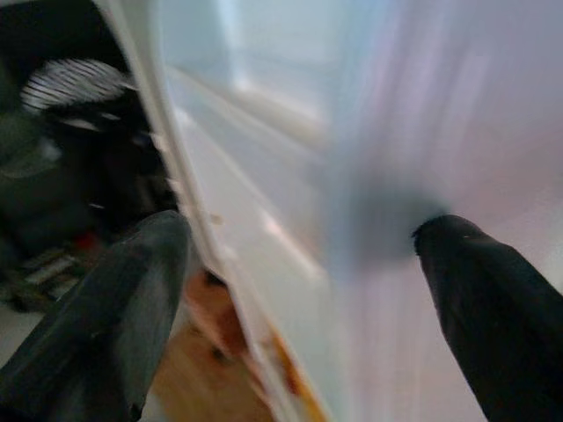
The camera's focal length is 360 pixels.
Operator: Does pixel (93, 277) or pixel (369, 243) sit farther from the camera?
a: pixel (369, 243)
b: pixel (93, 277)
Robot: a
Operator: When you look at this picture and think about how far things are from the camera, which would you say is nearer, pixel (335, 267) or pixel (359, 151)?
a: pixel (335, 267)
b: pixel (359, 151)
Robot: b
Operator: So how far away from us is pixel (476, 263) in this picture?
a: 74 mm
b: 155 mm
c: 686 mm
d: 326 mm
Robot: a
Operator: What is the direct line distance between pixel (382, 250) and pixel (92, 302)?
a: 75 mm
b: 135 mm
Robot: a
